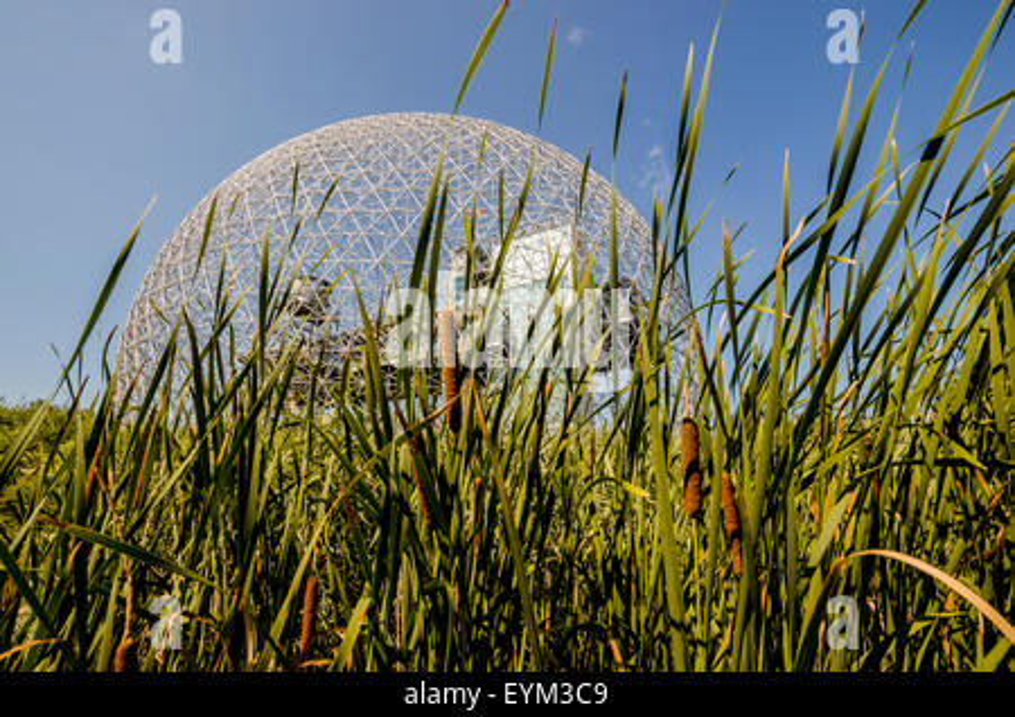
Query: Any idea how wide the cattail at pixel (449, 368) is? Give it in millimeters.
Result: ~22 millimeters
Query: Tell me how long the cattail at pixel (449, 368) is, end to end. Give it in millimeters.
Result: ~160 millimeters
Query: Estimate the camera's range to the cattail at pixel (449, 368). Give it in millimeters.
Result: ~910 millimeters
